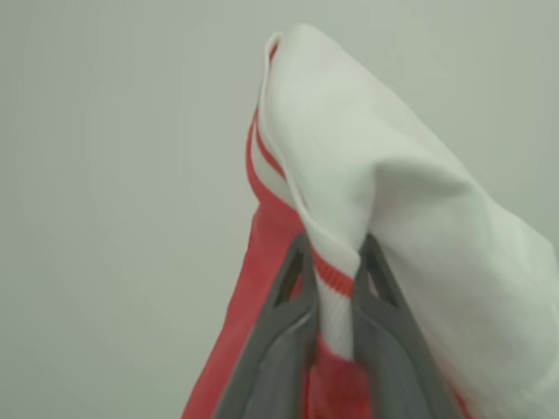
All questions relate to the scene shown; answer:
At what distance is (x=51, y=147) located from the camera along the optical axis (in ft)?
1.958

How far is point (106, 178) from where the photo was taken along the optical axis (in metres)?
0.614

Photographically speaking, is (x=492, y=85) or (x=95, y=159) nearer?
(x=95, y=159)

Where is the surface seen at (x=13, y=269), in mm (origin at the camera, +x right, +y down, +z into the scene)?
(-338, 77, 583)

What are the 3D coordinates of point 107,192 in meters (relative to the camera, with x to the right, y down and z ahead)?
(-0.232, -0.022, 0.614)

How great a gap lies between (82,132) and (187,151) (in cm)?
13.6

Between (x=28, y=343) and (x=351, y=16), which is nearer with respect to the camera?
(x=28, y=343)

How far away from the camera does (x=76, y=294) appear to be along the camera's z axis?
0.601 m

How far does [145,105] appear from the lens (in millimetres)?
625

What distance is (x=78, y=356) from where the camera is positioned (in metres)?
0.599

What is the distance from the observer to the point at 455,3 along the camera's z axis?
0.739 metres

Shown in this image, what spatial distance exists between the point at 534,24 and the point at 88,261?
899 millimetres

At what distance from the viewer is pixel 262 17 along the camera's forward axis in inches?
26.00

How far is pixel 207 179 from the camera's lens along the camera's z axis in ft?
2.128

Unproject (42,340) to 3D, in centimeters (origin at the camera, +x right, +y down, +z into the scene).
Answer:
(-30.8, 17.3, 58.9)

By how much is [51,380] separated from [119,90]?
398 millimetres

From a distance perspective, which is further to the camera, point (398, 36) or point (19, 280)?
point (398, 36)

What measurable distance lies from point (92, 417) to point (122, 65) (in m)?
0.484

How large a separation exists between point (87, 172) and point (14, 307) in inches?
7.70

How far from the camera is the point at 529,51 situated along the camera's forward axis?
0.784 meters

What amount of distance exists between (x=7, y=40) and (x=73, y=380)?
1.481ft
